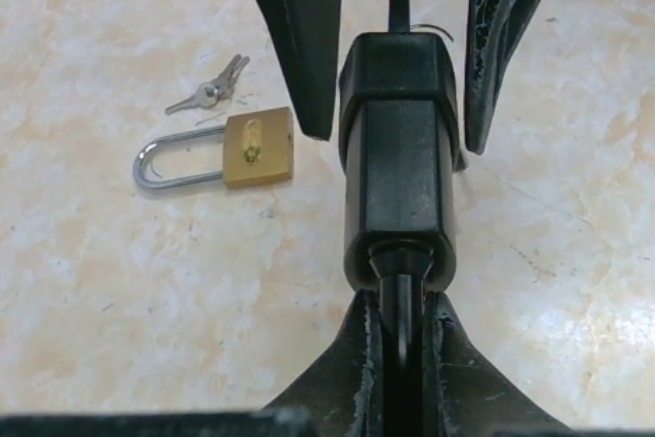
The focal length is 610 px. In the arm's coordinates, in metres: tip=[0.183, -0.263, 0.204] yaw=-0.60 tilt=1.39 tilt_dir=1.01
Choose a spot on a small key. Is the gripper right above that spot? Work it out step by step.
Small key: at (213, 90)
Where the gripper would land: (407, 308)
Gap right in the image ≈ -0.185 m
Gap up in the image ≈ 0.256 m
Image right, in the arm's axes = (cos(yaw), sin(yaw)) = (cos(-0.60), sin(-0.60)) = (0.825, -0.565)
Image up, in the arm's axes = (-sin(yaw), cos(yaw)) = (0.565, 0.825)
Move = gap right × image right + gap up × image up = -0.185 × (0.825, -0.565) + 0.256 × (0.565, 0.825) = (-0.008, 0.316) m
New position = tip + move = (0.183, -0.263) + (-0.008, 0.316) = (0.175, 0.053) m
Length of the move = √((-0.008)² + 0.316²) = 0.316 m
Lined up (within 0.02 m)? 0.316 ≥ 0.02, so no
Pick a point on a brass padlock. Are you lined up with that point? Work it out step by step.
Brass padlock: at (259, 132)
Where the gripper would land: (407, 308)
Gap right in the image ≈ -0.140 m
Gap up in the image ≈ 0.207 m
Image right, in the arm's axes = (cos(yaw), sin(yaw)) = (cos(-0.60), sin(-0.60)) = (0.825, -0.565)
Image up, in the arm's axes = (-sin(yaw), cos(yaw)) = (0.565, 0.825)
Move = gap right × image right + gap up × image up = -0.140 × (0.825, -0.565) + 0.207 × (0.565, 0.825) = (0.001, 0.250) m
New position = tip + move = (0.183, -0.263) + (0.001, 0.250) = (0.184, -0.013) m
Length of the move = √(0.001² + 0.250²) = 0.250 m
Lined up (within 0.02 m)? 0.250 ≥ 0.02, so no
